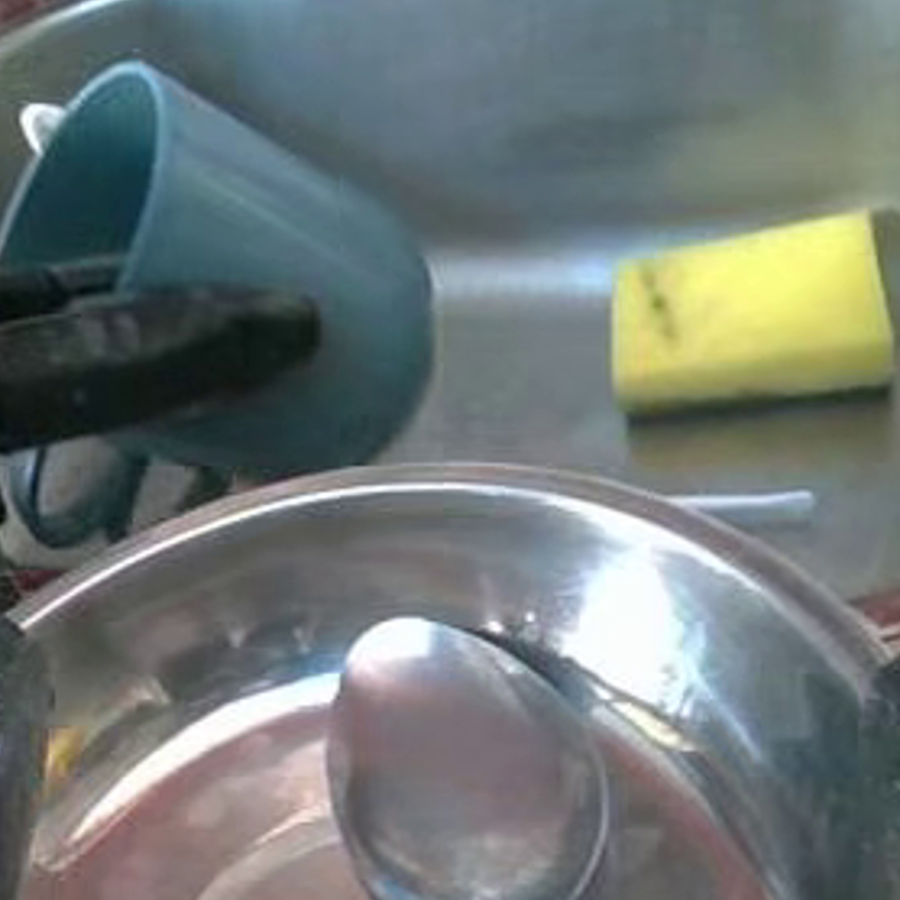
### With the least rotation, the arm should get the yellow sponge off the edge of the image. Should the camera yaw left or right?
Left.

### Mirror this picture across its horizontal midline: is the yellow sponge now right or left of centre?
Right.

